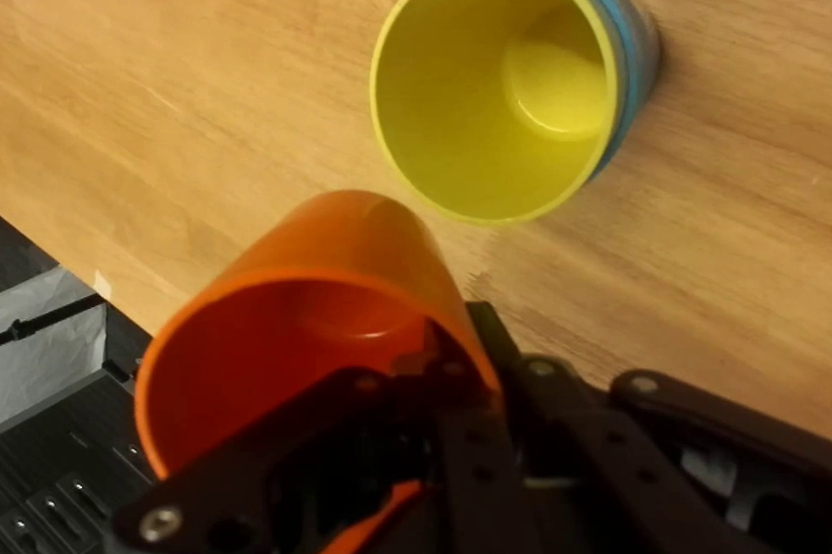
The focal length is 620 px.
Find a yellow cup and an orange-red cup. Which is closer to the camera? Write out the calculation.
Yellow cup: at (498, 57), depth: about 26.2 cm
Orange-red cup: at (329, 299), depth: about 21.5 cm
Comparison: 21.5 < 26.2
Closer: orange-red cup
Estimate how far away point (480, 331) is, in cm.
14.8
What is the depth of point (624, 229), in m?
0.272
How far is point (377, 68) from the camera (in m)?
0.210
